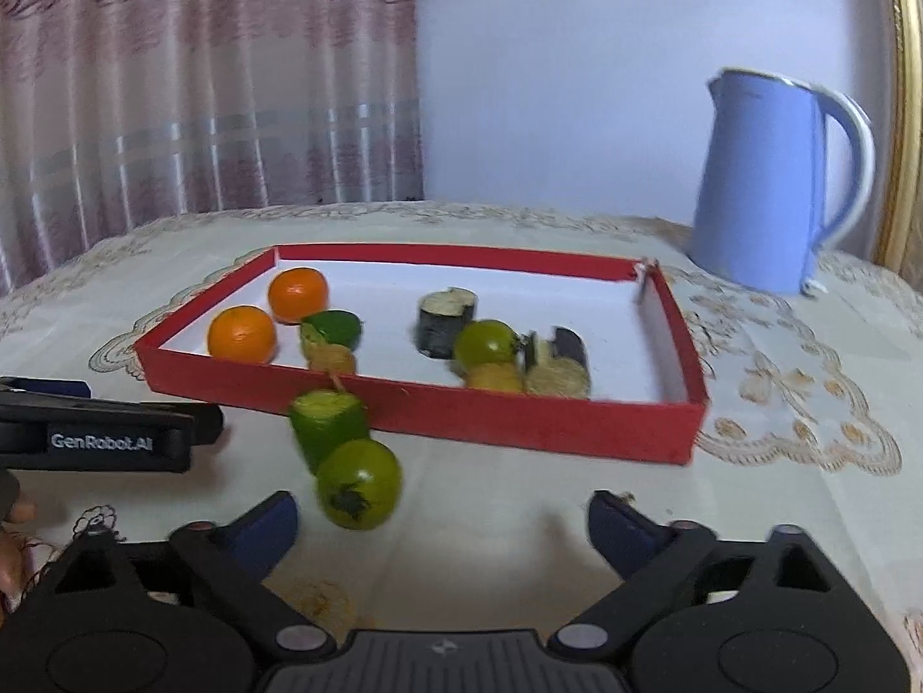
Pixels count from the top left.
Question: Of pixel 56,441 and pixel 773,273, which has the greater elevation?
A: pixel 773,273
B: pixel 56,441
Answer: B

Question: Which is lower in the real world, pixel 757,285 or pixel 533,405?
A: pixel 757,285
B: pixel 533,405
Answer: A

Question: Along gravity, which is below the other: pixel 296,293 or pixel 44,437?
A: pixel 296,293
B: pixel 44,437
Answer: A

